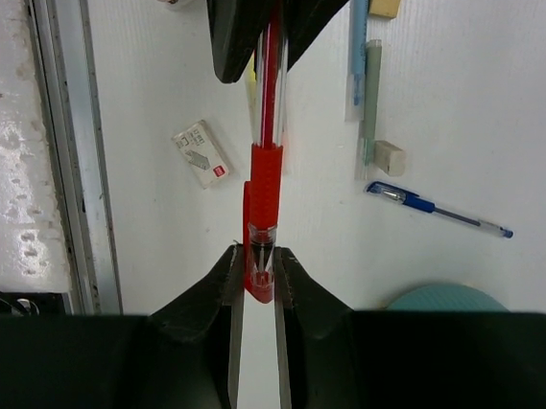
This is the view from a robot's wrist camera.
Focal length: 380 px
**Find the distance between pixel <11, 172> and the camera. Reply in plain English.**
It's 34.3 cm away.

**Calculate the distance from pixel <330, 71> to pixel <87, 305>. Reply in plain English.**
The distance is about 34.0 cm.

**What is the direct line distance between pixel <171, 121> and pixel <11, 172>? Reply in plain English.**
Just about 16.2 cm.

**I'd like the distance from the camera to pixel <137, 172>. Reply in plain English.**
That's 34.7 cm.

